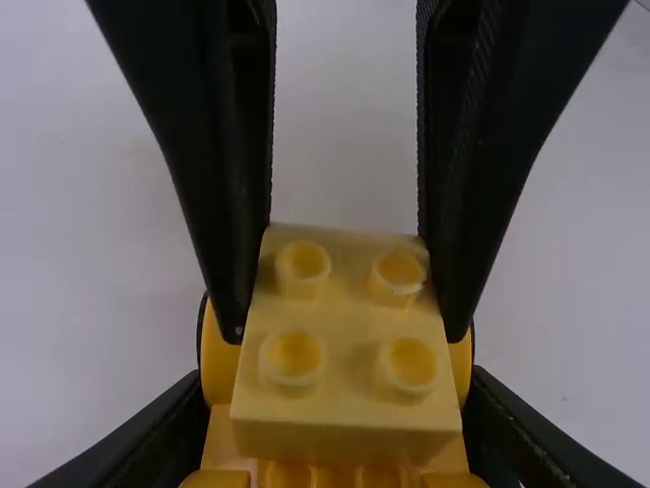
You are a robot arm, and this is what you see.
### Depth of the pale yellow brick @ (343,406) from the viewer?
6.1 cm

### Estimate depth: the spot at (603,240).
13.7 cm

### depth from camera for the spot at (427,90)
8.0 cm

### From where the camera sits, does the spot at (574,266) lie nearer than the spot at (253,428)? Reply YES or NO.
NO

### Can you tell if the spot at (310,162) is more than 40 cm away from the camera? Reply YES or NO.
NO

### distance from camera to the spot at (175,206)?
13.8 cm

### How far is the pale yellow brick @ (343,406) to the spot at (175,206)?
10.3 cm

